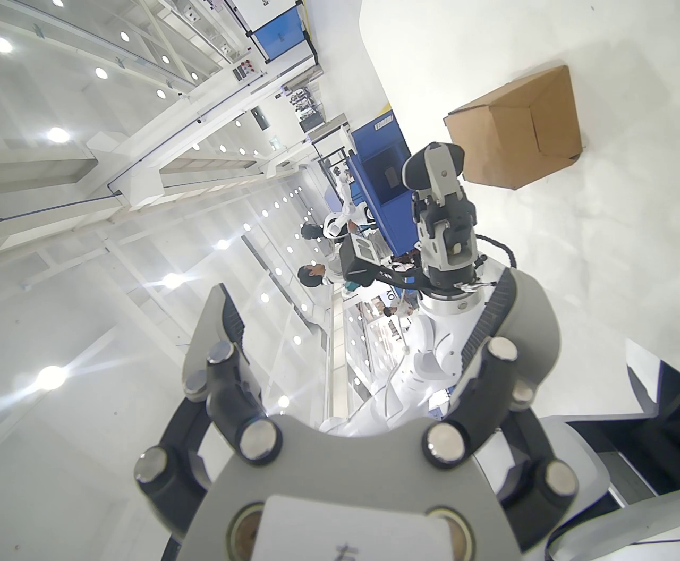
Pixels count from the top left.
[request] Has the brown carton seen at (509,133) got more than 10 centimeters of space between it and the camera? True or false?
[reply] True
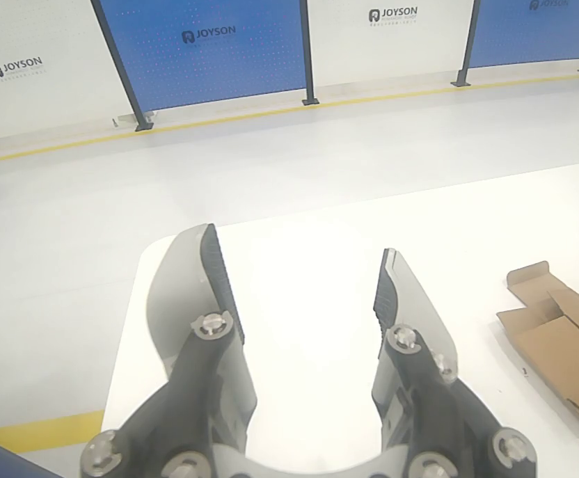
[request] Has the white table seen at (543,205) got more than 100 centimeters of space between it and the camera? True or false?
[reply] False
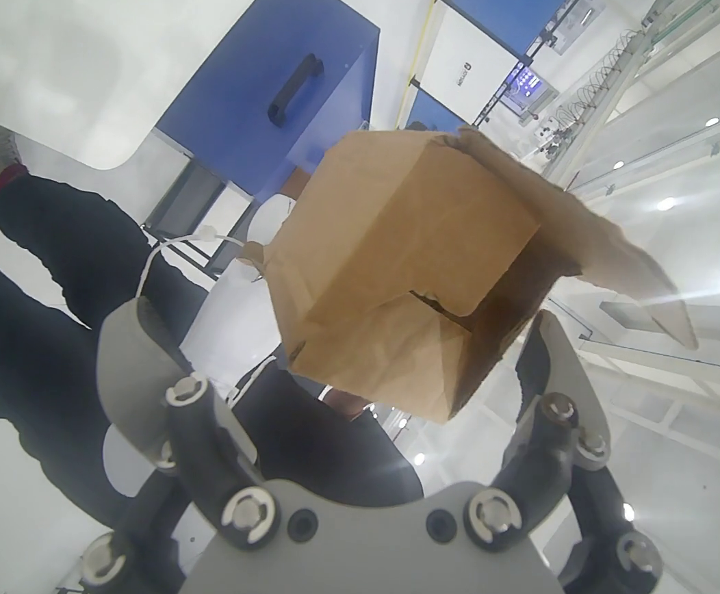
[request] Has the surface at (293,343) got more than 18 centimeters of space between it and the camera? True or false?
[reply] False
